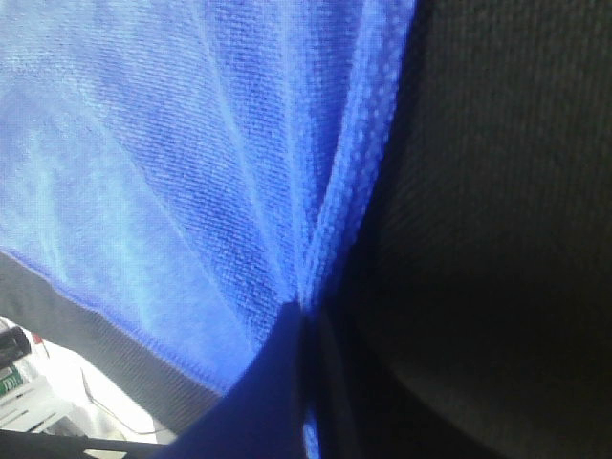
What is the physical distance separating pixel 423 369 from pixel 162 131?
0.332ft

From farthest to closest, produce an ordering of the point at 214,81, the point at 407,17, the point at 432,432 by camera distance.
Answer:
the point at 214,81 → the point at 407,17 → the point at 432,432

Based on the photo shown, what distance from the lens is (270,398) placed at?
7.6cm

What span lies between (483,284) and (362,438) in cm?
4.9

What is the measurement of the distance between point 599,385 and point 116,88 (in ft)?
0.50

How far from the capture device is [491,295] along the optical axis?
99 mm

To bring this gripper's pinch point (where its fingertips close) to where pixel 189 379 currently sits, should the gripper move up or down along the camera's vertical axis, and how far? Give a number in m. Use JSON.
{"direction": "down", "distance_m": 0.033}

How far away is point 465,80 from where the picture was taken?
0.09 m

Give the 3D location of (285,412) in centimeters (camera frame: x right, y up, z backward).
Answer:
(-0.3, -3.0, -7.2)

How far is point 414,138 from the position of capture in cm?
9.7

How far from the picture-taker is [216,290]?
152 millimetres

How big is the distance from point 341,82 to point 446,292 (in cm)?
5.1

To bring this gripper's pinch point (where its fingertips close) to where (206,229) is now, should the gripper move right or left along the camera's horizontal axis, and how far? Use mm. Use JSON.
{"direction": "left", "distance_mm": 30}

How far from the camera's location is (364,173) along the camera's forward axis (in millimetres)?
106

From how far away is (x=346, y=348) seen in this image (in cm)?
9.1

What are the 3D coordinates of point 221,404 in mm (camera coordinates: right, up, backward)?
(-13, -30, -75)

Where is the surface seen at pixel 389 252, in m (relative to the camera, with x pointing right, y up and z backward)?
(0.019, -0.009, -0.110)

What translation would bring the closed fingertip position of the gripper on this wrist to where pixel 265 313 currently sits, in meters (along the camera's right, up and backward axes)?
(-0.012, 0.003, -0.016)

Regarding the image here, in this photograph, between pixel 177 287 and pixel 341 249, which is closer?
pixel 341 249

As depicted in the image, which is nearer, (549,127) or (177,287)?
(549,127)

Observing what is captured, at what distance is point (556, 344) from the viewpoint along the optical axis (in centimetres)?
9.5

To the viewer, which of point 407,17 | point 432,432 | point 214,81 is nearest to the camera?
point 432,432

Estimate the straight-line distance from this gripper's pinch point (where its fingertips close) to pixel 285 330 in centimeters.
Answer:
2.3

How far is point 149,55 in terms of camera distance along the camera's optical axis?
142 millimetres

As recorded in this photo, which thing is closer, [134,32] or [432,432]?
[432,432]

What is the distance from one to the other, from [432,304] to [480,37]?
5.7cm

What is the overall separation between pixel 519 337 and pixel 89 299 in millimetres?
186
